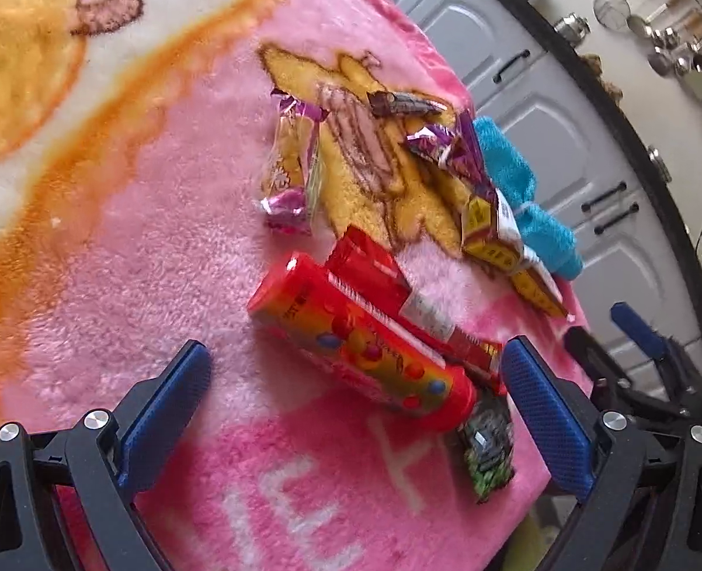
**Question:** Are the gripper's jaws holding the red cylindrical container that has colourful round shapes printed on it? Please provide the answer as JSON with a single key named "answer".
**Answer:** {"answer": "no"}

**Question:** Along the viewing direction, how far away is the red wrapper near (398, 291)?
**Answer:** 15.1 cm

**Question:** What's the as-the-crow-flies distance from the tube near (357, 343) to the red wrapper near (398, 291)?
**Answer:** 4.5 cm

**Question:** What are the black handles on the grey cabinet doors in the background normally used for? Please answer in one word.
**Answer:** Opening

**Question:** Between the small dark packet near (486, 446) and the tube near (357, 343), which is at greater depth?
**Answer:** the small dark packet

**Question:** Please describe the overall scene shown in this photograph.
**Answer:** A robotic gripper with blue pads is positioned above a soft, predominantly pink blanket printed with cartoon-like figures and pale letters. A red cylindrical container, several packets in colourful wrappers and a bright blue cloth item lie on the blanket. Grey cabinets beneath a dark-edged countertop are visible in the background.

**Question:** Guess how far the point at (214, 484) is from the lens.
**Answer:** 9.6 cm

